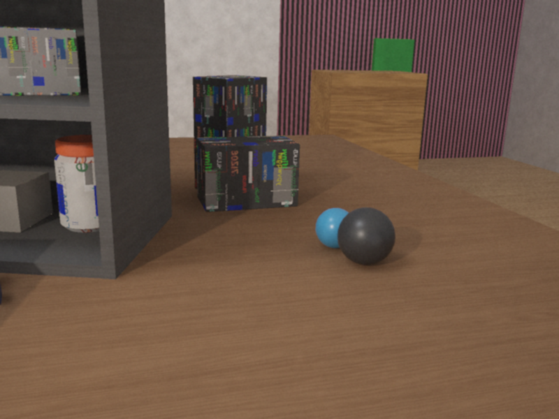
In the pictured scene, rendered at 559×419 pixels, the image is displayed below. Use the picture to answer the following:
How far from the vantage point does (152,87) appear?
1.851 feet

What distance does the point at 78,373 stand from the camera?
0.34 meters

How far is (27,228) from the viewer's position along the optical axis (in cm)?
57.2

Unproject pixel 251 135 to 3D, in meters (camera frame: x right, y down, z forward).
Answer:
(-0.040, -0.109, 0.784)

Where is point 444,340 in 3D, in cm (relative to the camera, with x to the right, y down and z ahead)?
(12.1, 9.7, 39.5)

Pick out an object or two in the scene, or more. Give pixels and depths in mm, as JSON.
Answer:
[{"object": "jar", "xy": [77, 183], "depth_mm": 543}, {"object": "ball", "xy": [366, 236], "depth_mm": 499}, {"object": "box", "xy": [247, 172], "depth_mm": 686}]

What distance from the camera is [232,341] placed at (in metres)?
0.39

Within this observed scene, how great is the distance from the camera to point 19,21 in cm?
61.0

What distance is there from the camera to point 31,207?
577mm

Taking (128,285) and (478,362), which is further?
(128,285)

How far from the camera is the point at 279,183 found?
0.70 meters

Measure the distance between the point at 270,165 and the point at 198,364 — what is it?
37.5 centimetres

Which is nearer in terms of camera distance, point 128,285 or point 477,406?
point 477,406

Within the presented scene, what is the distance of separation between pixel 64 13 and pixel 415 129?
2.01 meters

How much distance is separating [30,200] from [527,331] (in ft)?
1.63

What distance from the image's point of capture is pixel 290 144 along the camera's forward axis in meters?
0.69

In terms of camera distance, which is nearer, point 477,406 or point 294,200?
point 477,406

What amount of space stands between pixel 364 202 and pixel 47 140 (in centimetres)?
41.8
